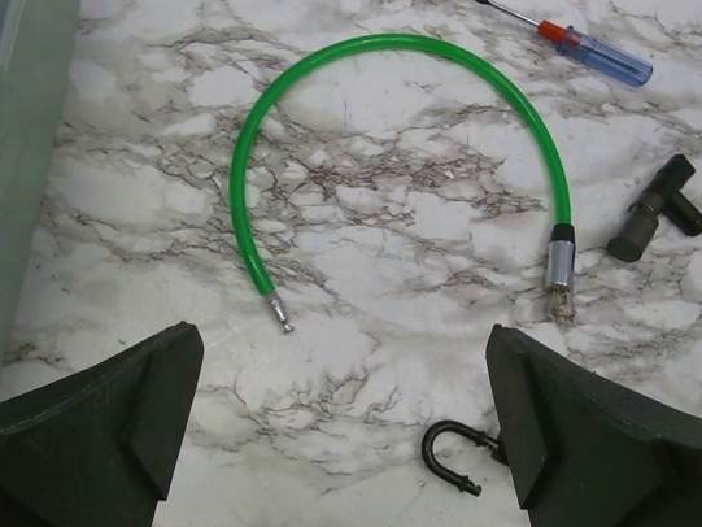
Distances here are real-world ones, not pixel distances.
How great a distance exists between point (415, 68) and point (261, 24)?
0.467ft

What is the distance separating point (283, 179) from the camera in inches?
16.23

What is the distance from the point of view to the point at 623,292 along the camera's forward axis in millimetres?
430

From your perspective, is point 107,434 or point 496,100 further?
point 496,100

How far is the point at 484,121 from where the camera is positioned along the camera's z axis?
46.0 cm

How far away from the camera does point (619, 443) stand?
7.4 cm

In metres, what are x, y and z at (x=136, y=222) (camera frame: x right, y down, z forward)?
(-0.160, -0.030, 0.384)

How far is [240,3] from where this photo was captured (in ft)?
1.496

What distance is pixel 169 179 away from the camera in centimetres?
39.8

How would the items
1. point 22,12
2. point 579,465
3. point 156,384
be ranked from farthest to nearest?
1. point 22,12
2. point 156,384
3. point 579,465

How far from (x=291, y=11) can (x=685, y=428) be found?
47.5cm

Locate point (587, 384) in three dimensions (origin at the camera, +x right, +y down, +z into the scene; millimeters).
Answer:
(45, 23, 96)

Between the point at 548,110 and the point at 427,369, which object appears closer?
the point at 427,369

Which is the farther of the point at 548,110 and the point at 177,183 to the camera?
the point at 548,110

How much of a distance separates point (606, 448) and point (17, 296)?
38.1 centimetres

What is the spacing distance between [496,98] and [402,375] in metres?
0.271

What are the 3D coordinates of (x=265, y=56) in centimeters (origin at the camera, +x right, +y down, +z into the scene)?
(-7.4, -17.8, 44.4)

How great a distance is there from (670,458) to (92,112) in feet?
1.455

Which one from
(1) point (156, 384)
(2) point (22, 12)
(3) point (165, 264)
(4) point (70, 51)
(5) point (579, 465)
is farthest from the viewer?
(4) point (70, 51)

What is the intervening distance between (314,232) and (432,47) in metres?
0.211

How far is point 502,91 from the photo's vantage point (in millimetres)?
467

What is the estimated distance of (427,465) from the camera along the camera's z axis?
14.09 inches

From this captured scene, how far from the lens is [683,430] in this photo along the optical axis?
72 millimetres
